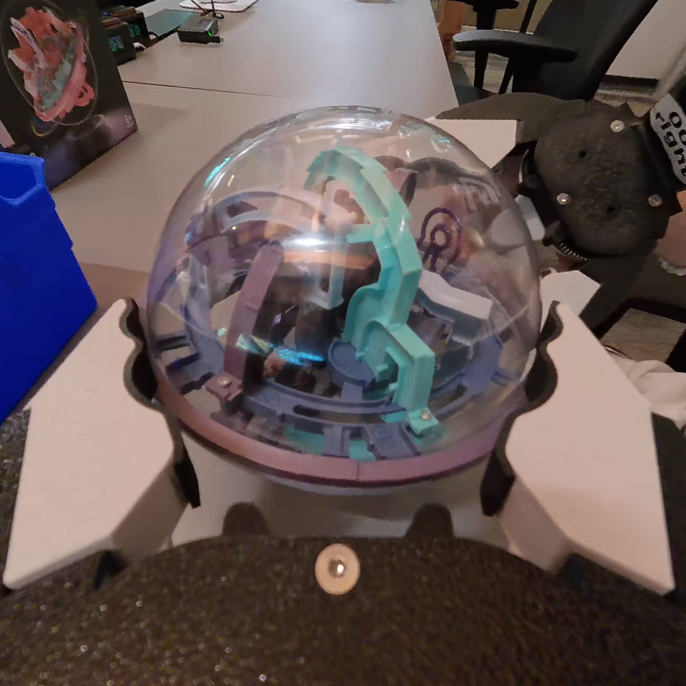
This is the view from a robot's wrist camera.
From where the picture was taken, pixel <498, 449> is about 73 mm away.
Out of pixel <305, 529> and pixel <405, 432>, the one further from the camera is pixel <305, 529>.
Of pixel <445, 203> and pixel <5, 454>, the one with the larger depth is pixel <445, 203>.
